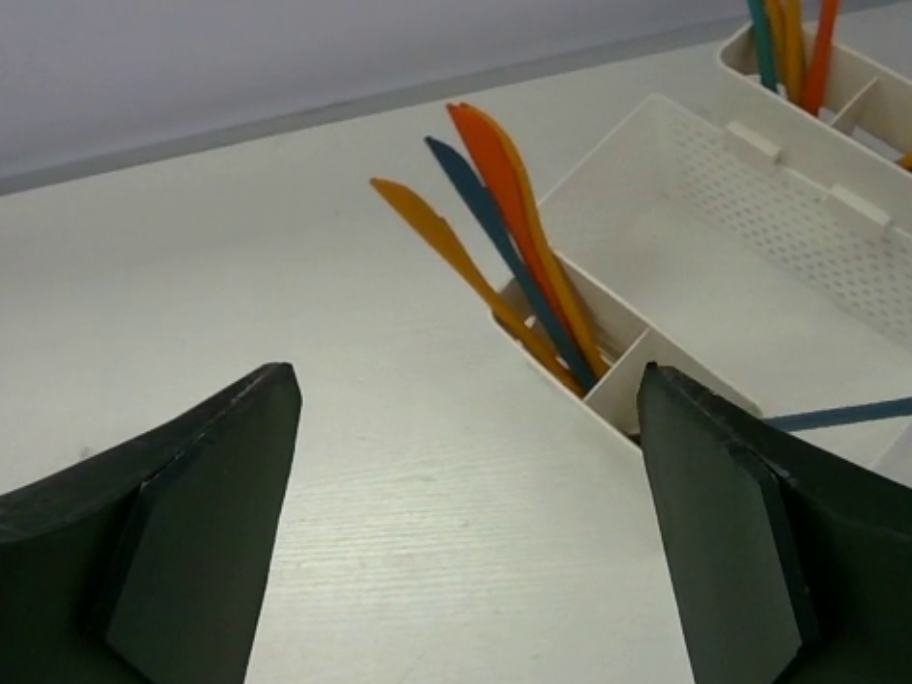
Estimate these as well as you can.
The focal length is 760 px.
**Question:** 13 in forward along the gripper axis — would that still leave it short of the white container located at 876,103?
**Answer:** no

**Question:** Robot self-check: advance 4 in in gripper direction; still short of the thin blue utensil located at 459,172?
**Answer:** yes

**Question:** Must the end effector translate rightward to align with the white container located at 876,103?
**Answer:** yes

**Question:** how far left or right do the fingers have to go to be in line with the thin blue utensil located at 459,172
**Answer:** Estimate: 0.1 in left.

